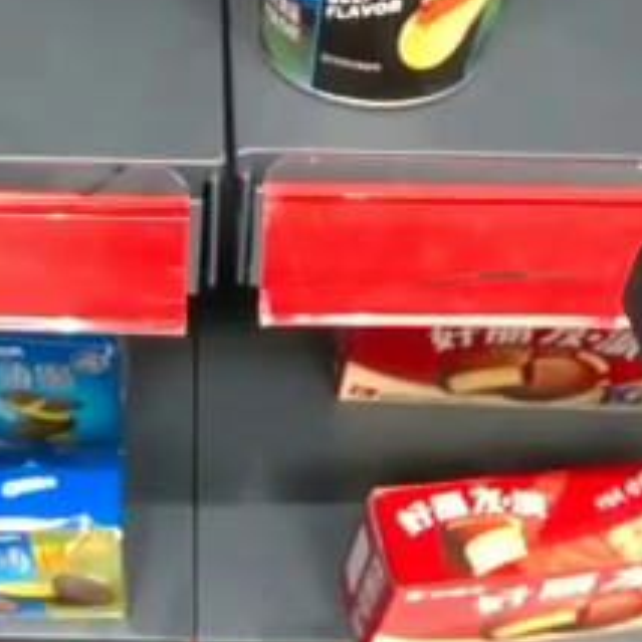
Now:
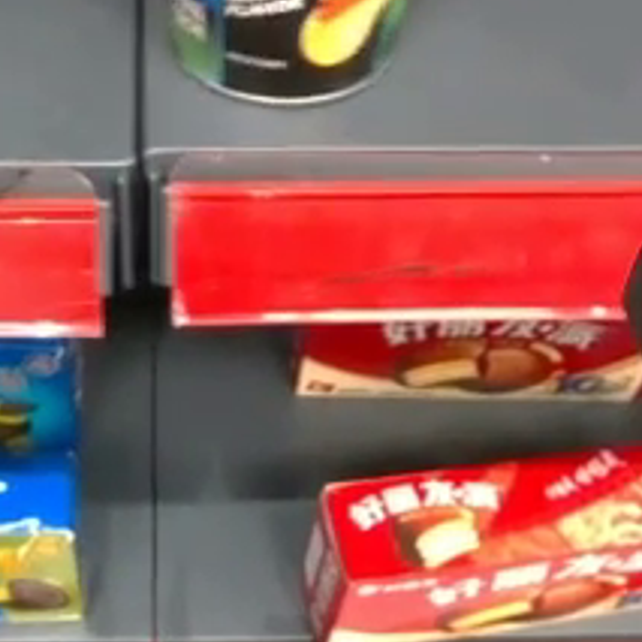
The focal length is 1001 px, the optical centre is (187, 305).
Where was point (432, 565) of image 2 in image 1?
[480, 572]
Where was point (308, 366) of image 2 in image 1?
[351, 370]
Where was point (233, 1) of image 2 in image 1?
[333, 3]
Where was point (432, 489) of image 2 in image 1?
[481, 496]
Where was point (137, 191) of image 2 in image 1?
[227, 190]
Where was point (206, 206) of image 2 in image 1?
[299, 206]
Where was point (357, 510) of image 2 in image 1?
[405, 516]
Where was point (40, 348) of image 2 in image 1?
[92, 345]
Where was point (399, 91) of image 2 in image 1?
[488, 97]
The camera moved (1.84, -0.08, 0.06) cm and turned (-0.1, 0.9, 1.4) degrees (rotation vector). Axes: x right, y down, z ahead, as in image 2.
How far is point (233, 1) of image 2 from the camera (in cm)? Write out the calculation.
In image 1: (333, 3)
Lens distortion: small
With the camera's turn undone = (333, 3) rotated by (0.1, -0.9, -1.4) degrees = (310, -2)
Parallax in x = 310 − 233 = 77 px
Pixels from centre = 310 − 187 = 123 px
Depth = (focal length × move right − pixels from centre × move ahead) ÷ parallax = (1001 × 1.84 − 123 × 0.06) ÷ 77 = (1841.84 − 7.38) ÷ 77 = 1834.46 ÷ 77 = 23.8 cm
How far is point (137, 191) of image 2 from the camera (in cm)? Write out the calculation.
In image 1: (227, 190)
Lens distortion: small
With the camera's turn undone = (227, 190) rotated by (0.1, -0.9, -1.4) degrees = (208, 188)
Parallax in x = 208 − 137 = 71 px
Pixels from centre = 208 − 187 = 21 px
Depth = (focal length × move right − pixels from centre × move ahead) ÷ parallax = (1001 × 1.84 − 21 × 0.06) ÷ 71 = (1841.84 − 1.26) ÷ 71 = 1840.58 ÷ 71 = 25.9 cm
